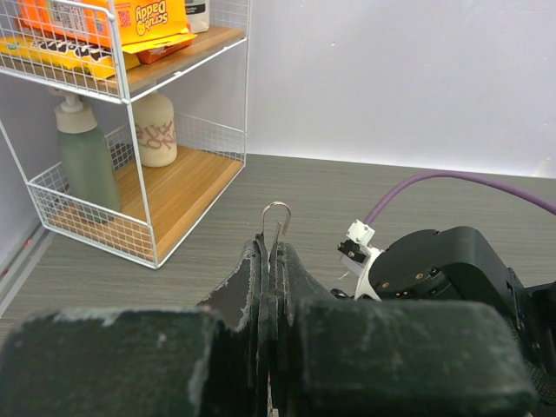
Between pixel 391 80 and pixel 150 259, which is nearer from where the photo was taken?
pixel 150 259

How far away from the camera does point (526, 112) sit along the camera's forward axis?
28.80 inches

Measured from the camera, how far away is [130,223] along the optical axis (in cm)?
50.3

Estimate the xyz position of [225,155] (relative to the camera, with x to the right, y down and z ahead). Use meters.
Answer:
(-0.108, -0.112, 0.690)

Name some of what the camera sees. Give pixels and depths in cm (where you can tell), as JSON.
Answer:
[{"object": "pump bottle", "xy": [86, 156], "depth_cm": 44.1}, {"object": "keyring", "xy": [276, 215]}]

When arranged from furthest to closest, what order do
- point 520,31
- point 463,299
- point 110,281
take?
point 520,31
point 110,281
point 463,299

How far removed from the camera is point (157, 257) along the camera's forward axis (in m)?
0.468

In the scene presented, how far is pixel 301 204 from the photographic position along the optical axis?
61.8 cm

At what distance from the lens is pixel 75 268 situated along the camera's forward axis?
453mm

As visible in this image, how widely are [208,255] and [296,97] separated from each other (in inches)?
14.87

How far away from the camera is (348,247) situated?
0.325 meters

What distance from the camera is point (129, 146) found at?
62.8 centimetres

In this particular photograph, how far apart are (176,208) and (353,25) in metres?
0.449

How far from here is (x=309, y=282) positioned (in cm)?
9.6

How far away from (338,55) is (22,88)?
51.3cm

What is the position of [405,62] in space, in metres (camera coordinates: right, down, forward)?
(0.245, -0.286, 0.657)

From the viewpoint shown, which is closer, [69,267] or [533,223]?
[69,267]

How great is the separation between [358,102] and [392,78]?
0.078 metres
